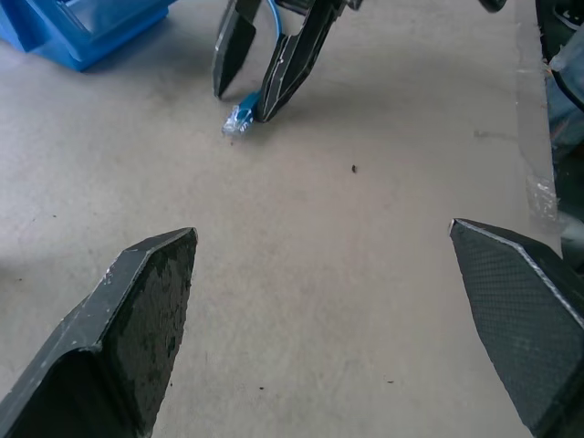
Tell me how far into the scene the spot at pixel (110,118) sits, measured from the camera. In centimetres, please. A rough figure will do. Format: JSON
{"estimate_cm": 22}
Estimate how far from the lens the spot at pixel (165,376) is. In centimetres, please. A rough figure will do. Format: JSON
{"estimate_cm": 8}
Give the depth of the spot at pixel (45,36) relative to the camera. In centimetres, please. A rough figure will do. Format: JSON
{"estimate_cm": 22}
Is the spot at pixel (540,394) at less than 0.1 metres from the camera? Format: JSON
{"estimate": true}
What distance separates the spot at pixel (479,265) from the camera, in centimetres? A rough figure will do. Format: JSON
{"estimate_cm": 9}
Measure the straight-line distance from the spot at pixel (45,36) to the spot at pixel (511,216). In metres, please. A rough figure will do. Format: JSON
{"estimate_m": 0.29}
